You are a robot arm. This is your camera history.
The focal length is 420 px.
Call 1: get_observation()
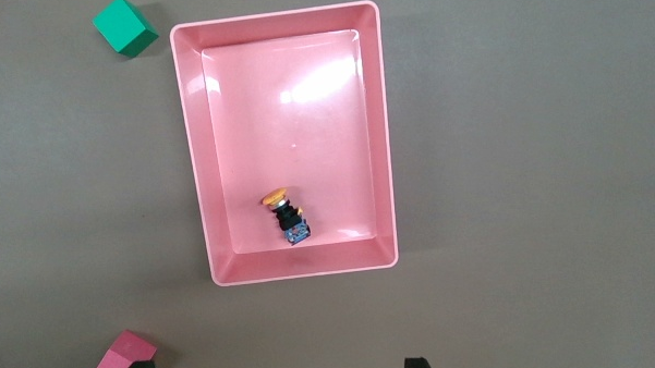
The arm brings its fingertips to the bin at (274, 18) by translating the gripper 2.6 cm to the left, 24.7 cm up and 35.8 cm forward.
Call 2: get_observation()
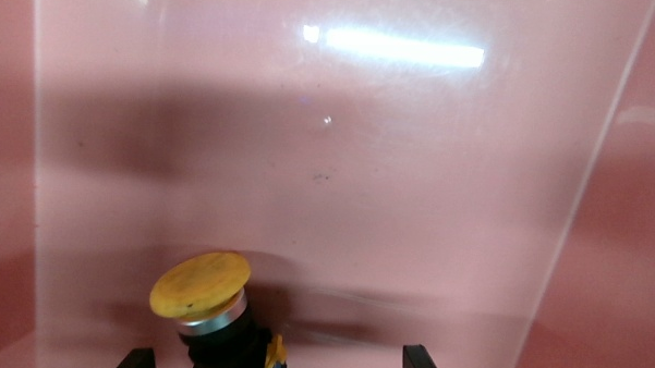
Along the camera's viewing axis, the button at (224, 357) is 15.9 cm out.
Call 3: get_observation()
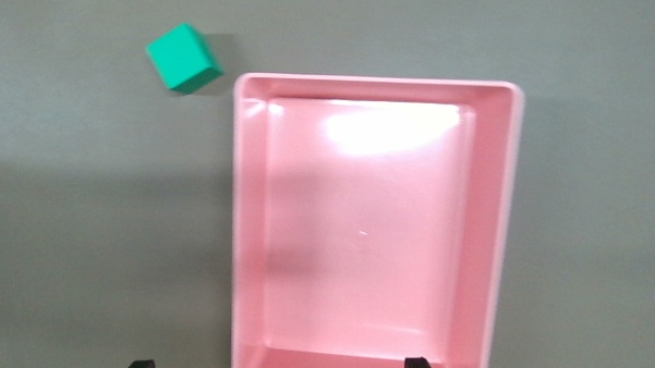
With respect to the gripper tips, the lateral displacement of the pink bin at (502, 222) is 18.4 cm to the right.
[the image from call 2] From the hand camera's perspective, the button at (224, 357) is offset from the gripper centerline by 0.5 cm up.
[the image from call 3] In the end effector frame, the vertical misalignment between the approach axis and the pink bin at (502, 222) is 2.6 cm up.
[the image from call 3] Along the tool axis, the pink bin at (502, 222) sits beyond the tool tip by 20.9 cm.
